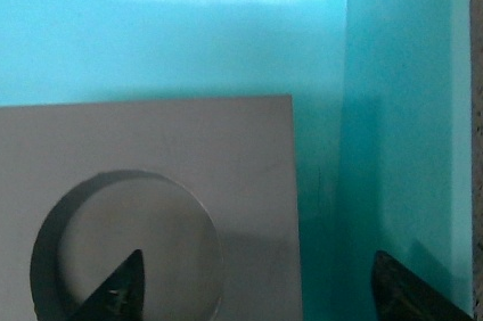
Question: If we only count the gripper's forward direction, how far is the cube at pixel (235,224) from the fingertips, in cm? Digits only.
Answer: 1.7

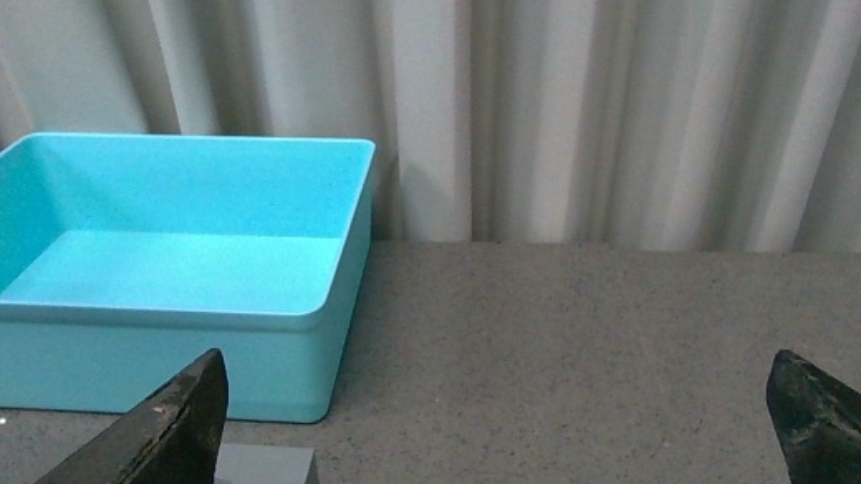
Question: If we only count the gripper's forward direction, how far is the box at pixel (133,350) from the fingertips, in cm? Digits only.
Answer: 22.8

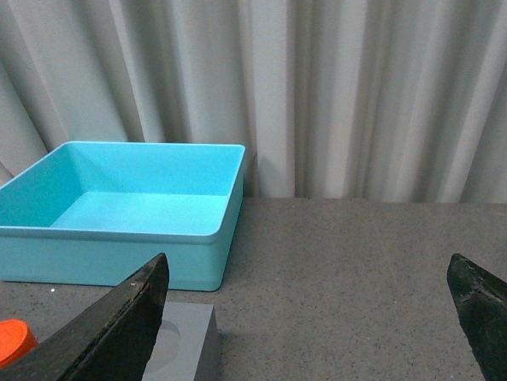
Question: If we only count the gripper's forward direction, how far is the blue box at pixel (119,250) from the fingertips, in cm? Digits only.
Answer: 22.7

